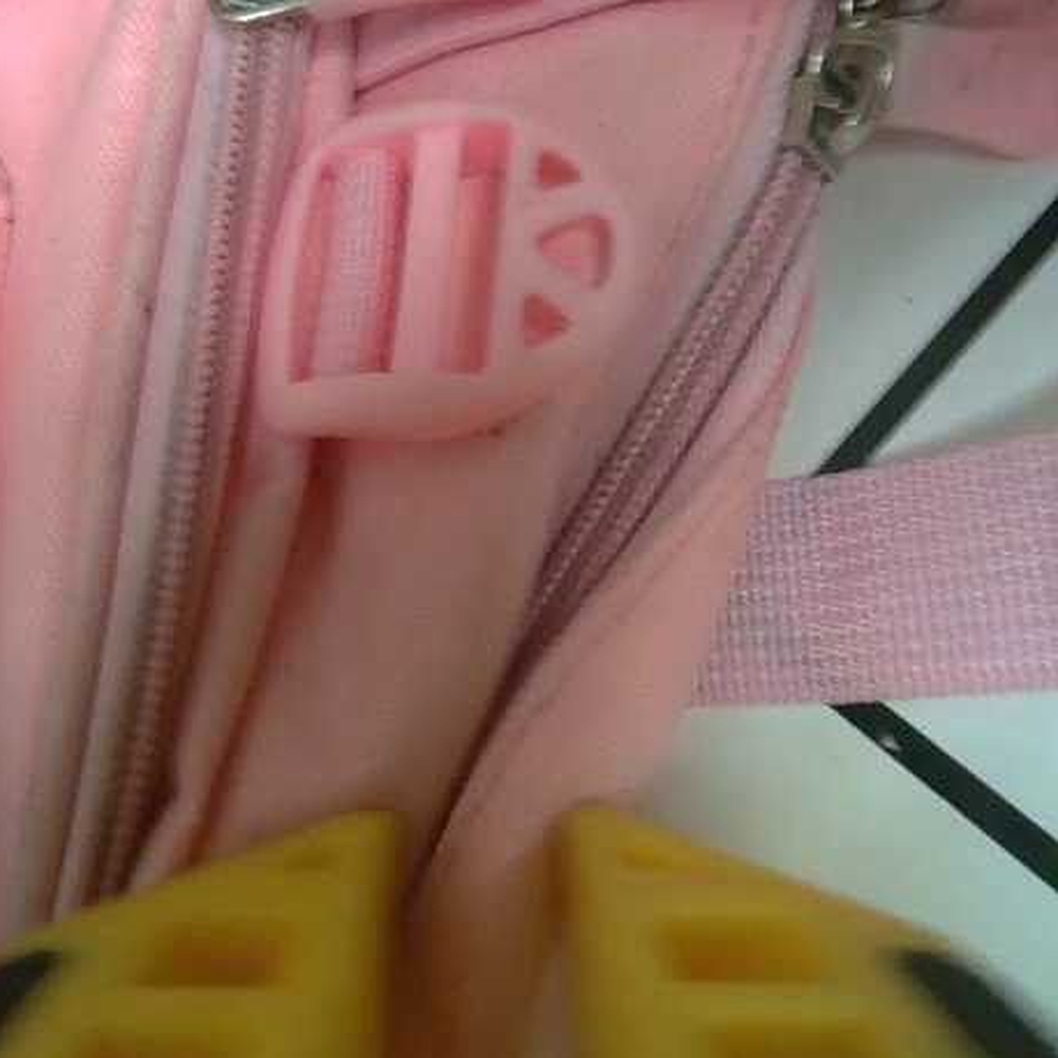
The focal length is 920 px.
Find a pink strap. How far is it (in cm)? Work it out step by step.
Location: (1036, 562)
Endpoints: (945, 455), (960, 693)
Apparent size = sqrt((960 - 945)**2 + (693 - 455)**2) = 238 px
Actual size ~ 2.6 cm
Distance from the camera = focal length * actual size / apparent size = 920 * 2.6 / 238 = 10.1 cm
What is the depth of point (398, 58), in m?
0.097
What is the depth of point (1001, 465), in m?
0.097
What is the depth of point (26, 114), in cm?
11.3
